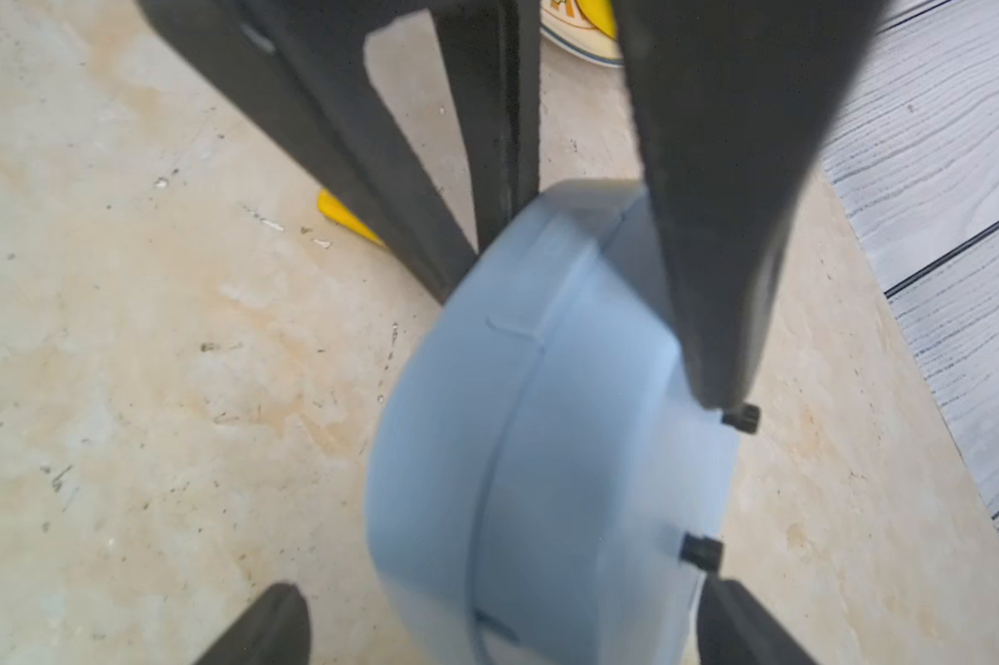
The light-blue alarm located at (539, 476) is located 1.3 in from the end effector's fingertips.
